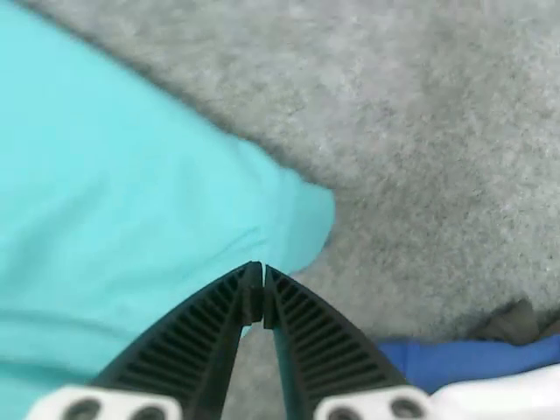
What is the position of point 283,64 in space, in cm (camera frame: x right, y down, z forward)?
(-0.3, -6.9, 18.7)

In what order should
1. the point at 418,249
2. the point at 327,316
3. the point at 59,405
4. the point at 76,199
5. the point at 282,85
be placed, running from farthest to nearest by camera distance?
the point at 418,249 > the point at 282,85 > the point at 76,199 > the point at 327,316 > the point at 59,405

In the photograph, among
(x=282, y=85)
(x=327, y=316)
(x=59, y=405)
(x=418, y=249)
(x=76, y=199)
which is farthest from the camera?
(x=418, y=249)

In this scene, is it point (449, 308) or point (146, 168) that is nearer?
point (146, 168)

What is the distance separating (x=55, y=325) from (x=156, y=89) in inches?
4.37

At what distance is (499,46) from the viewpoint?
211 mm

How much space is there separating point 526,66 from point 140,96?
20.1 centimetres

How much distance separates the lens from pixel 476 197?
8.72 inches

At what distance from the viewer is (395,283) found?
21.8cm

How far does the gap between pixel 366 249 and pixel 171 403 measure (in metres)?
0.153

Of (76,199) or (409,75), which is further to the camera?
(409,75)

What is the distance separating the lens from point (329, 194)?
0.647 feet

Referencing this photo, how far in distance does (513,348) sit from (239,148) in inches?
6.87

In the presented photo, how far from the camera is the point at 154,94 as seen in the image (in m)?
0.167

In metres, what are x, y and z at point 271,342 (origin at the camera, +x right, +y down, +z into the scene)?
(-0.009, 0.070, 0.209)

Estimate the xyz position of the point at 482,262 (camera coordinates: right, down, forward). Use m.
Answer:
(0.112, 0.030, 0.229)

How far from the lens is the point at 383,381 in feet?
0.273

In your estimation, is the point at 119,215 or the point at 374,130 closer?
the point at 119,215

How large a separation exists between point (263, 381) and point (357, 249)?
0.284 feet

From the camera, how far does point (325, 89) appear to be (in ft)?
0.634

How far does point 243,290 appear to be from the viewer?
4.55 inches

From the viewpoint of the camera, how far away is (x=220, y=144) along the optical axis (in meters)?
0.169

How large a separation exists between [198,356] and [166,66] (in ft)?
0.444
